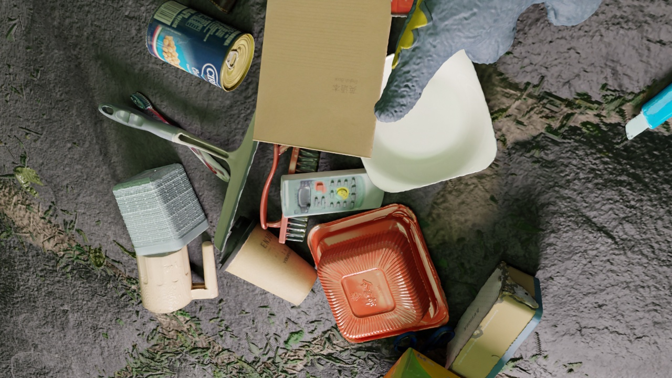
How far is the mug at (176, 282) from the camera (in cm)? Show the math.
Edges: (139, 286), (216, 269)
True size across the view ~ 12.8 cm
Size in pixels = sqrt((216 - 139)**2 + (286 - 269)**2) = 79 px
Focal length ~ 480 px
Distance from the camera = focal length * true size / size in pixels = 480 * 12.8 / 79 = 77.8 cm
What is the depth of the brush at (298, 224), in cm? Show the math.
Edges: (297, 147), (279, 242)
True size across the view ~ 13.2 cm
Size in pixels = sqrt((297 - 279)**2 + (242 - 147)**2) = 97 px
Distance from the camera = focal length * true size / size in pixels = 480 * 13.2 / 97 = 65.3 cm
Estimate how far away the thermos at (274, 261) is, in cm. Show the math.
Edges: (227, 241), (314, 282)
True size across the view ~ 14.3 cm
Size in pixels = sqrt((314 - 227)**2 + (282 - 241)**2) = 96 px
Distance from the camera = focal length * true size / size in pixels = 480 * 14.3 / 96 = 71.5 cm
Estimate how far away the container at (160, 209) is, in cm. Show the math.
Edges: (145, 170), (176, 251)
True size across the view ~ 13.0 cm
Size in pixels = sqrt((176 - 145)**2 + (251 - 170)**2) = 87 px
Distance from the camera = focal length * true size / size in pixels = 480 * 13.0 / 87 = 71.7 cm
